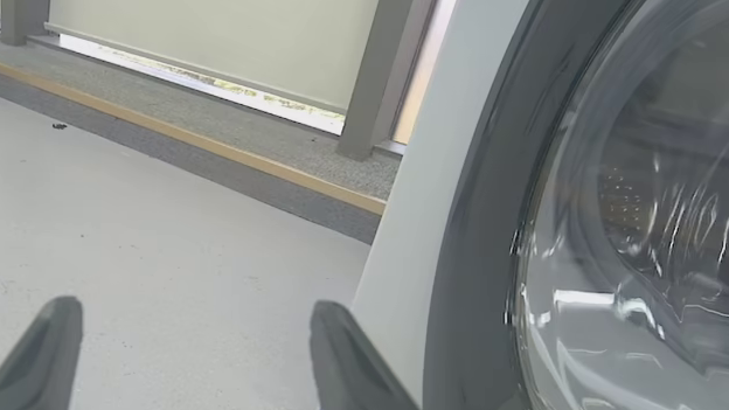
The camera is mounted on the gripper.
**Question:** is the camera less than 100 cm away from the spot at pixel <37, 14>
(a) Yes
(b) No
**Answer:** b

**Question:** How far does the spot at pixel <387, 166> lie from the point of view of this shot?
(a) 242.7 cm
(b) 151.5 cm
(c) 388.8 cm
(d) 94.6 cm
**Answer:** b

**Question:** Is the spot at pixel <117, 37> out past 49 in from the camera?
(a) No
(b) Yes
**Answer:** b

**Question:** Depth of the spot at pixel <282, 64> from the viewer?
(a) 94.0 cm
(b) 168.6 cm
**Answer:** b

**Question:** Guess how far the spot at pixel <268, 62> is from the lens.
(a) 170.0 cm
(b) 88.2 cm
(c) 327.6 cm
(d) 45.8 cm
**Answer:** a

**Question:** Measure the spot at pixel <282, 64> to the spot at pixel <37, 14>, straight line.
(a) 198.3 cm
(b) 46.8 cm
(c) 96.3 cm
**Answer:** c

